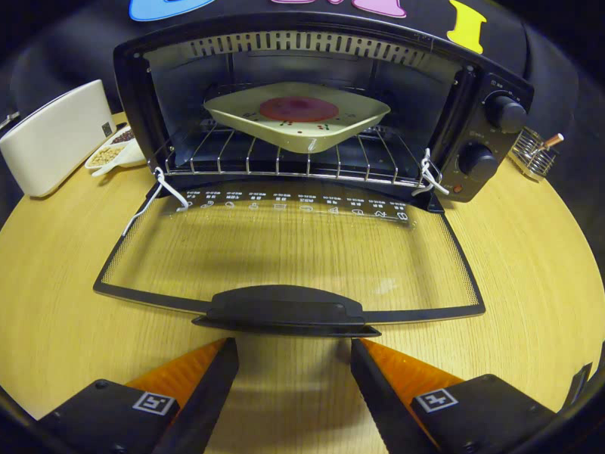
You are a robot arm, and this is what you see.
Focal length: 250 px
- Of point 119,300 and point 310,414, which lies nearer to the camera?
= point 310,414
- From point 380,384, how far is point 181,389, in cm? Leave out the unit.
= 8.8
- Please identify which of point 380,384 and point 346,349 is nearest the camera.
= point 380,384
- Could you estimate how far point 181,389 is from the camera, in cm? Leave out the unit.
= 7.4
